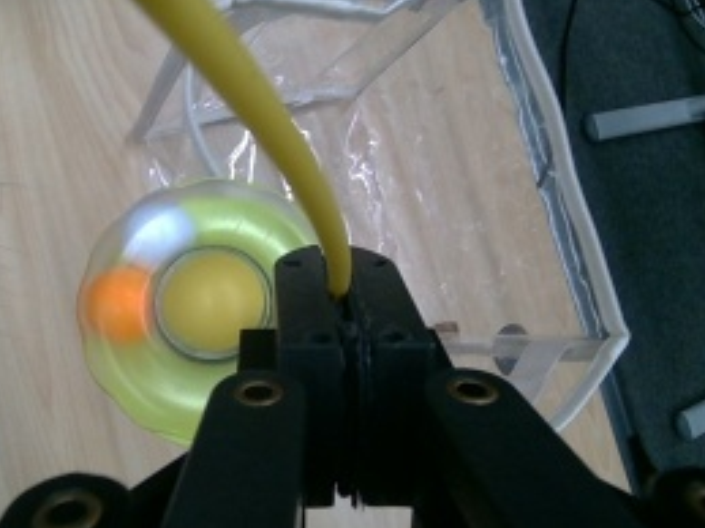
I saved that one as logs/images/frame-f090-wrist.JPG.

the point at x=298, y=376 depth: 8.2 centimeters
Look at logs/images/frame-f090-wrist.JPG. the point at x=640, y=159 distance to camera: 170.6 centimeters
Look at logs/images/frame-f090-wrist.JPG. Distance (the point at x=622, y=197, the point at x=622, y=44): 43.9 centimeters
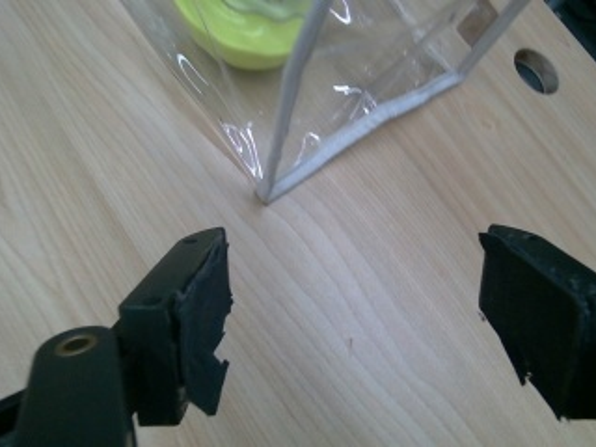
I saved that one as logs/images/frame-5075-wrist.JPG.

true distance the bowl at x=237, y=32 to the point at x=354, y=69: 9.8 centimeters
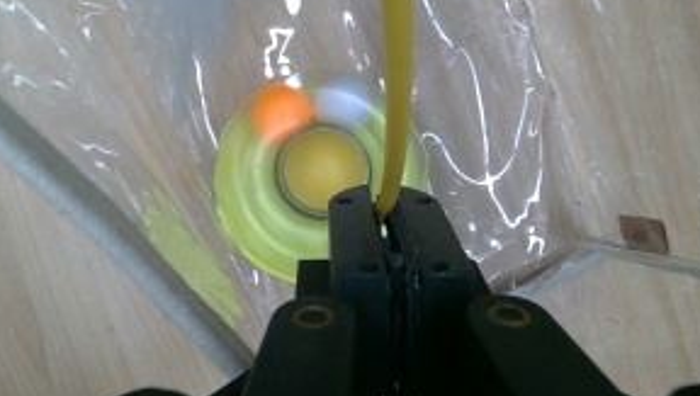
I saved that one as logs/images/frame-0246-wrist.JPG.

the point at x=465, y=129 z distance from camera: 28.7 centimeters
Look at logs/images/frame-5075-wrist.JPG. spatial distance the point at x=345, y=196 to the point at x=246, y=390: 12.3 centimeters
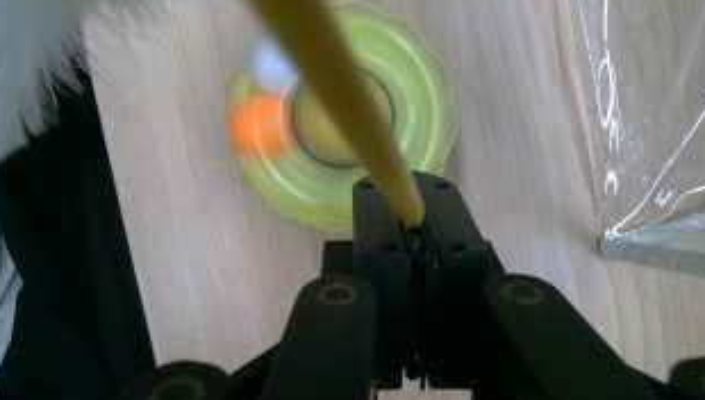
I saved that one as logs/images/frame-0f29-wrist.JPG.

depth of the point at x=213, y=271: 23.6 centimeters
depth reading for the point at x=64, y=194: 27.1 centimeters
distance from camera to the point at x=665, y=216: 25.7 centimeters
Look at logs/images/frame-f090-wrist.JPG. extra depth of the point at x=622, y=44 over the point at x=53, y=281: 132.5 centimeters
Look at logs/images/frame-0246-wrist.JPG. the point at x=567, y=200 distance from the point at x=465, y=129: 7.3 centimeters
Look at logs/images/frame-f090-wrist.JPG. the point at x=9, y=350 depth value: 38.3 centimeters
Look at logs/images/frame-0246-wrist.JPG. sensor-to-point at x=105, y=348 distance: 26.6 centimeters
